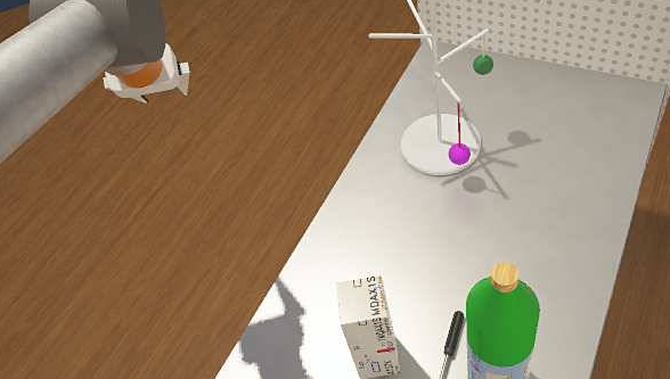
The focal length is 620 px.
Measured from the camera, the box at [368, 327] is eighty-four centimetres away.
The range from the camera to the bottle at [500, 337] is seventy-three centimetres.
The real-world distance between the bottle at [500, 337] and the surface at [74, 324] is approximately one hundred sixty-eight centimetres.
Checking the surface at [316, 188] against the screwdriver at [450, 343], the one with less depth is the screwdriver at [450, 343].
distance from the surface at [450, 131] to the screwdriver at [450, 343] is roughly forty-five centimetres
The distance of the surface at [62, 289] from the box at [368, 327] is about one hundred sixty-two centimetres.
